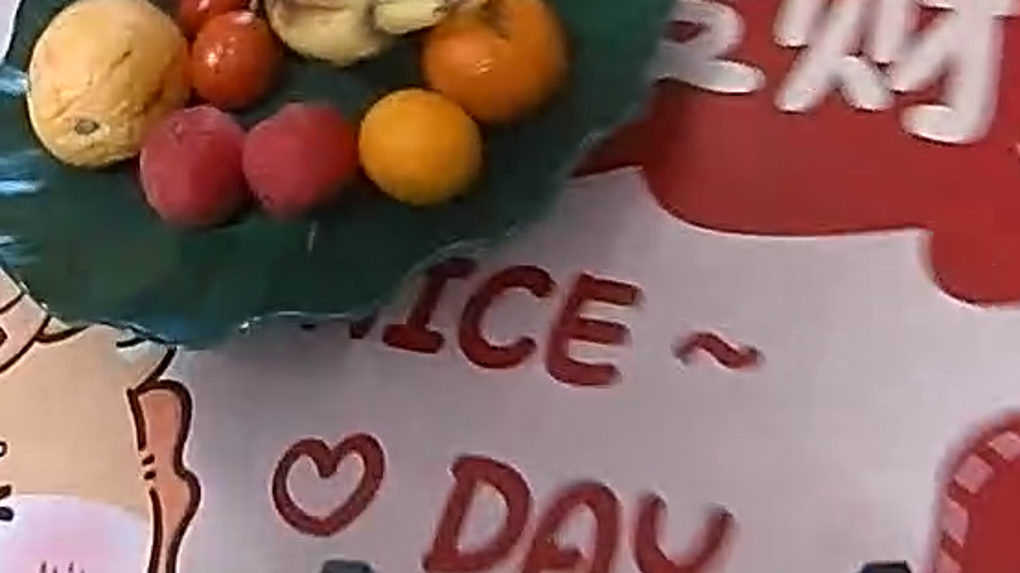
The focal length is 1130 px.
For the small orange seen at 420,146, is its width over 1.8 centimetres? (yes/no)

yes

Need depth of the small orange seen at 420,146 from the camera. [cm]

about 29.5 centimetres

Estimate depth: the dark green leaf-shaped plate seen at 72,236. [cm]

about 31.4 centimetres

